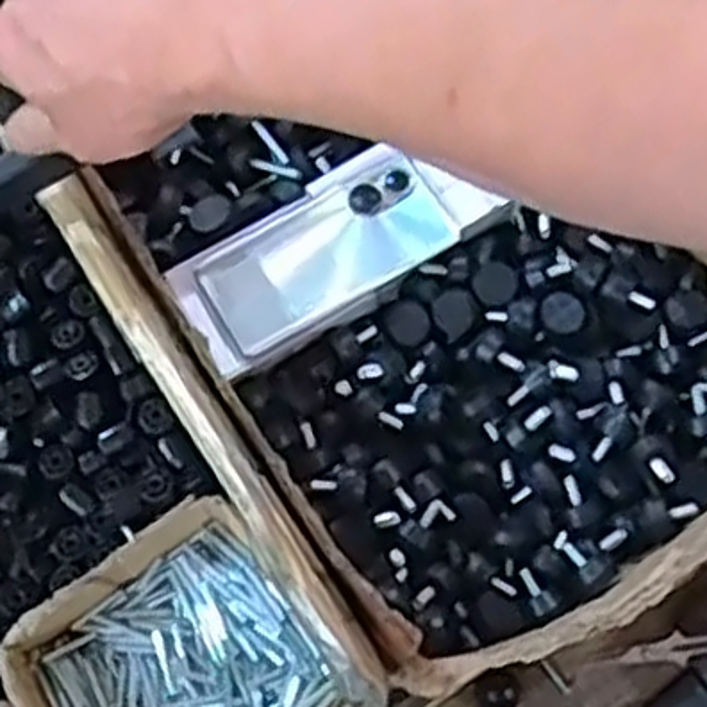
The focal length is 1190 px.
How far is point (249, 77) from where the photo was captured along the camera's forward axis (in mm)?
430

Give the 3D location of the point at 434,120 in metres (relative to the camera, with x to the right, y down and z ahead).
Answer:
(0.027, -0.079, 0.398)

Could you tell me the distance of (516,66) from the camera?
37.2cm

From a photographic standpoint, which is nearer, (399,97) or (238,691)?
(399,97)

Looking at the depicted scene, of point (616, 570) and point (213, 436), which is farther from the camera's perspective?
point (616, 570)

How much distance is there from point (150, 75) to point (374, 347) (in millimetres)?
325

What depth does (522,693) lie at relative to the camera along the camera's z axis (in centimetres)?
78.3

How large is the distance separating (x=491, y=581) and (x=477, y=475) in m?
0.06

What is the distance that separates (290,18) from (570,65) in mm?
110

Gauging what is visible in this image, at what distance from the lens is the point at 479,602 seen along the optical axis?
0.71 meters

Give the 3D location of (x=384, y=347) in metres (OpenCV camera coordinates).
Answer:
(0.020, -0.004, 0.753)

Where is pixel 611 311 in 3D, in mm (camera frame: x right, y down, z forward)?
(163, -27, 751)

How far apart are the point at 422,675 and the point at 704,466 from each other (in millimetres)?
229

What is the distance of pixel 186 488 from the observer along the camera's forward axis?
0.71 meters

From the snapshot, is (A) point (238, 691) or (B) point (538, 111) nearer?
(B) point (538, 111)

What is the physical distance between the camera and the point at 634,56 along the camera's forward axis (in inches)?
13.62

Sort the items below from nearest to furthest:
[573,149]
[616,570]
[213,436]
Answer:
[573,149]
[213,436]
[616,570]

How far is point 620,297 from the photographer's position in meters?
0.75

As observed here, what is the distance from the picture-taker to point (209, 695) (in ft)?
2.32

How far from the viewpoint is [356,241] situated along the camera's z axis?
0.76m

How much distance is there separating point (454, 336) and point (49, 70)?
348mm

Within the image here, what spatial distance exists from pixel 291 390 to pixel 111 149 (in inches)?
10.72

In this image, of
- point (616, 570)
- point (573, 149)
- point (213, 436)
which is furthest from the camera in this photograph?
point (616, 570)
